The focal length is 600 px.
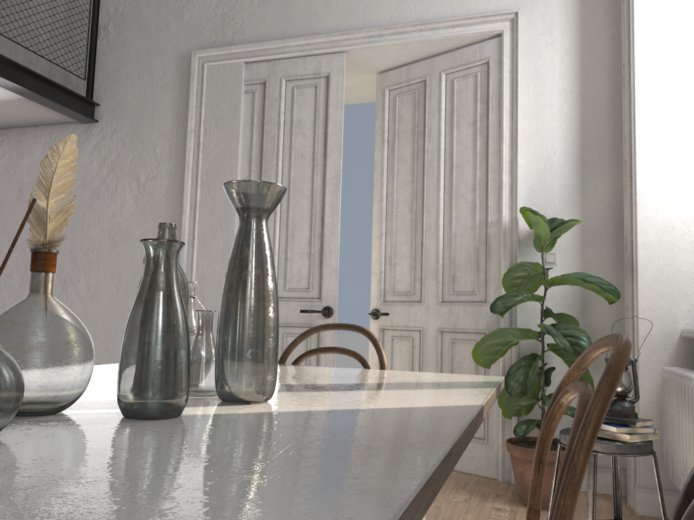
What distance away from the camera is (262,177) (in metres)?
4.32

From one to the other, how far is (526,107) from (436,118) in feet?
2.11

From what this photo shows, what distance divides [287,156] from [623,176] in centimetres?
221

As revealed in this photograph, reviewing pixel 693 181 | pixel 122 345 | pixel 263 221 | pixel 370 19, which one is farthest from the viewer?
pixel 370 19

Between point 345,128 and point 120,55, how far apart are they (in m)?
39.9

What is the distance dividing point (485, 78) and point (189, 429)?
368 centimetres

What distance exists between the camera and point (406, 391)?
129cm

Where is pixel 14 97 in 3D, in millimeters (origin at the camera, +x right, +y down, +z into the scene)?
(-2393, -1211, 4326)

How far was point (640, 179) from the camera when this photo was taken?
3201 millimetres

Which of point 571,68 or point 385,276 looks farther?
point 385,276

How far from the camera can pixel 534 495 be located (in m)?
1.10

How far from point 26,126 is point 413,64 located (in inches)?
127

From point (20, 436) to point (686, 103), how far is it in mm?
3452

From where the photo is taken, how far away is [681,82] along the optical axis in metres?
3.19

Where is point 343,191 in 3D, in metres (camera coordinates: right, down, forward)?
(-0.28, -5.52, 45.26)

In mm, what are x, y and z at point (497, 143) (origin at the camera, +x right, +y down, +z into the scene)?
(960, -776, 3842)

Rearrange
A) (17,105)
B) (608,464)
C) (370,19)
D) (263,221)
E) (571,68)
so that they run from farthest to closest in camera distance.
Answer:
(17,105)
(370,19)
(571,68)
(608,464)
(263,221)

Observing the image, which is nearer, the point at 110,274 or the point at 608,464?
the point at 608,464

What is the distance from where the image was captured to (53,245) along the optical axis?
89cm

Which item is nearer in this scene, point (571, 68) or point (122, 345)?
point (122, 345)

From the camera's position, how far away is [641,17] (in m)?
3.28

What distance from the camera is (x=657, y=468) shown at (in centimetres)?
220

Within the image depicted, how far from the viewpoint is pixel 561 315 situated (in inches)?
132
